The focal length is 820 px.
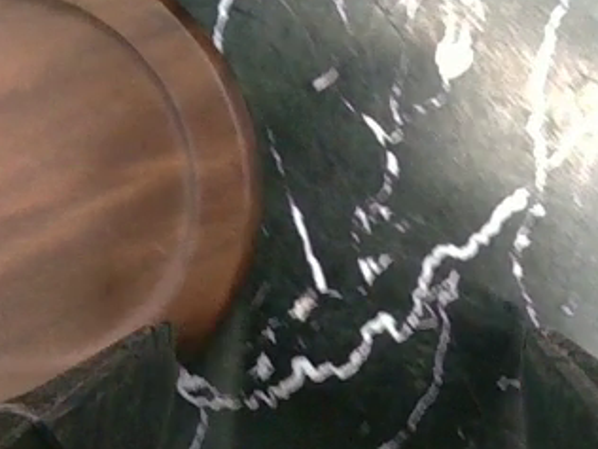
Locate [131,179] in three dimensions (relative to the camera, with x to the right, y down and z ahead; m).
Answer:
(-0.030, -0.008, 0.154)

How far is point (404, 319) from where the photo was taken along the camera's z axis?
0.517 ft

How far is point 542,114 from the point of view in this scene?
0.149 m

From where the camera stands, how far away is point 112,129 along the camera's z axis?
154mm

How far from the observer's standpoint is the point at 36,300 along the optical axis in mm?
160

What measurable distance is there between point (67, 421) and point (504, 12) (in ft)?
0.330

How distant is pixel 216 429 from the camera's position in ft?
0.543

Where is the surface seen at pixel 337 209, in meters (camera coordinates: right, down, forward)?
(0.008, -0.003, 0.156)

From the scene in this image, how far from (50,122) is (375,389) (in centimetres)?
7.9

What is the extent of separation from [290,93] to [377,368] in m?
0.055

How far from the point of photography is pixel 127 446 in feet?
0.409

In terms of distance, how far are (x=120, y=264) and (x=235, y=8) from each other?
52mm

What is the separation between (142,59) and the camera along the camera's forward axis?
5.95 inches

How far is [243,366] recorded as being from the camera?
0.534 feet

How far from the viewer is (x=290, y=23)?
0.152m

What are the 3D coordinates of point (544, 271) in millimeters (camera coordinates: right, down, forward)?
(47, 9, 153)

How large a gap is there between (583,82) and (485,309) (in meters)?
0.046
